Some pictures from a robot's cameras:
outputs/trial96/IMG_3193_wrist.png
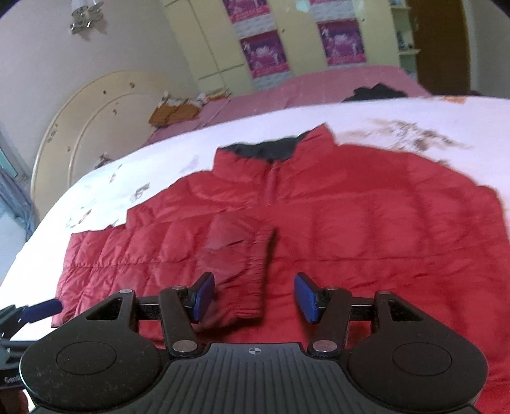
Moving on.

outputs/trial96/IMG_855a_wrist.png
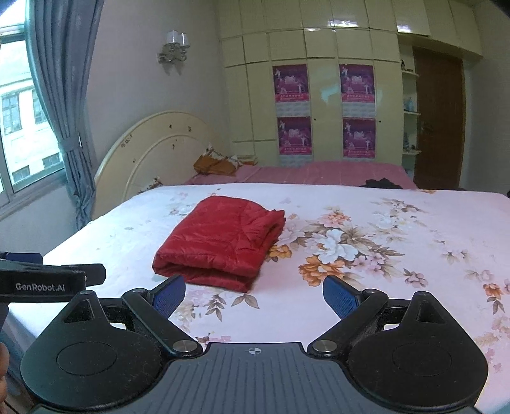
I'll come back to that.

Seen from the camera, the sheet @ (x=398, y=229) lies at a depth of 0.55 meters.
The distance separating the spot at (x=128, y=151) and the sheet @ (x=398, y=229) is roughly 1.47 meters.
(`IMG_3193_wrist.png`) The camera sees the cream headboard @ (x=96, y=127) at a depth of 1.16 meters.
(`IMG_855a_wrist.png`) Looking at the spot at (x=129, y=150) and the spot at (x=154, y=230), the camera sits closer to the spot at (x=154, y=230).
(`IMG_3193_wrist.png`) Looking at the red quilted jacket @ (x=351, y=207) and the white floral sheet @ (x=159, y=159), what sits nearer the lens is the red quilted jacket.
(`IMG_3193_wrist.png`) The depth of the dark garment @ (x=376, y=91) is 0.86 meters.
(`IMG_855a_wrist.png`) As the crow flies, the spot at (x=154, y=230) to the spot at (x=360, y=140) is 2.47 meters.
